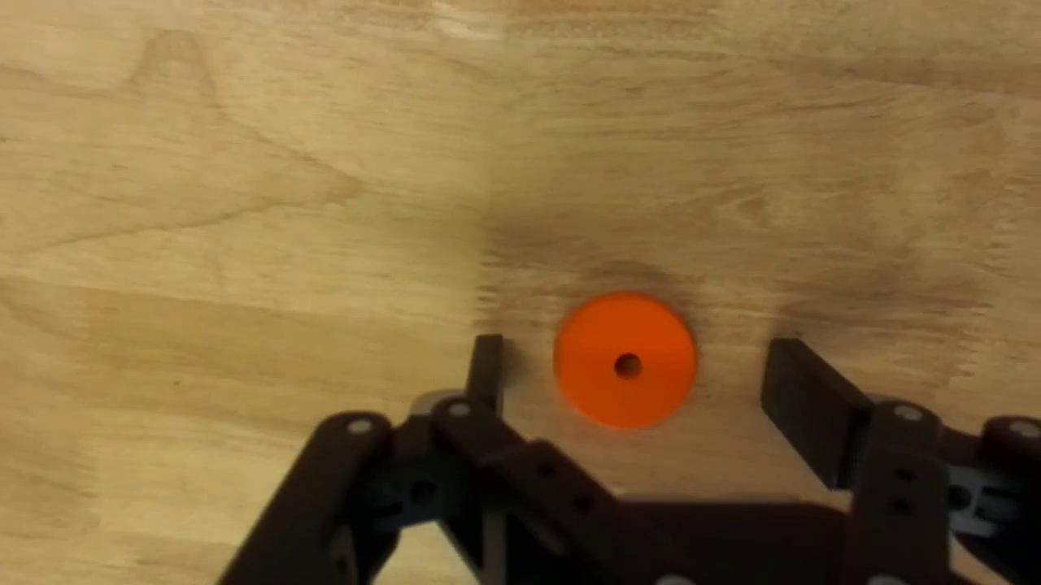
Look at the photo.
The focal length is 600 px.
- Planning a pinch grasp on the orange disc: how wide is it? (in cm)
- ~3.7 cm
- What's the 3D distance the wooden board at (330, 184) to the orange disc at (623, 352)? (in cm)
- ~9.0 cm
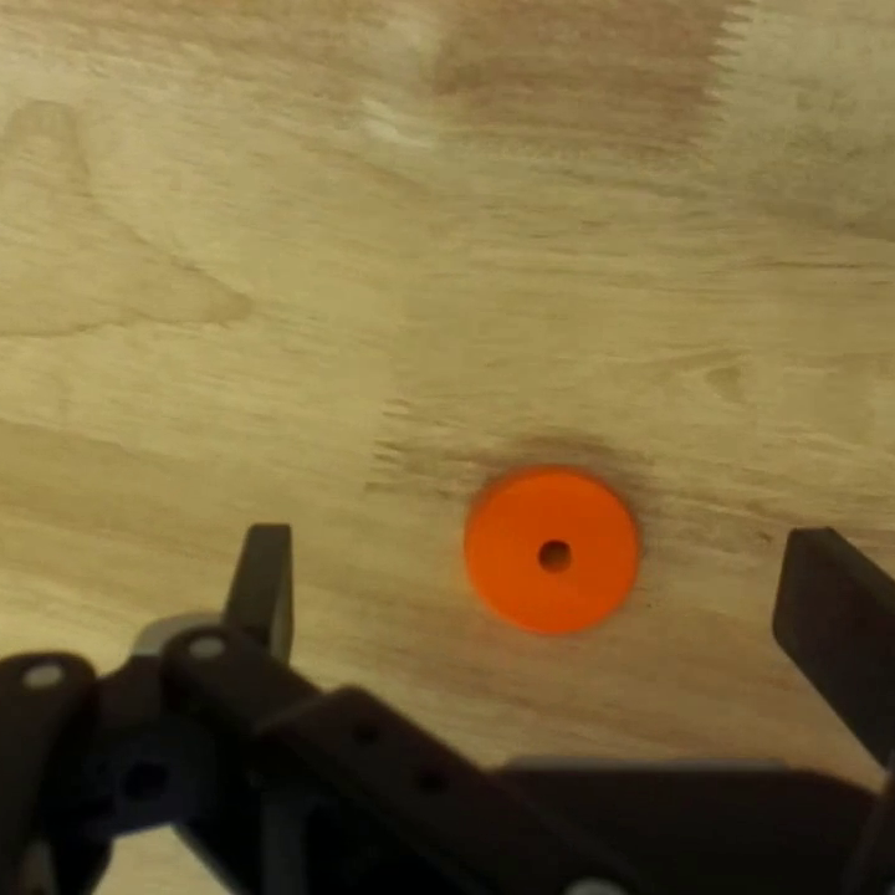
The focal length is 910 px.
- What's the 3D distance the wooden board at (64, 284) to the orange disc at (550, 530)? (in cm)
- ~12.0 cm
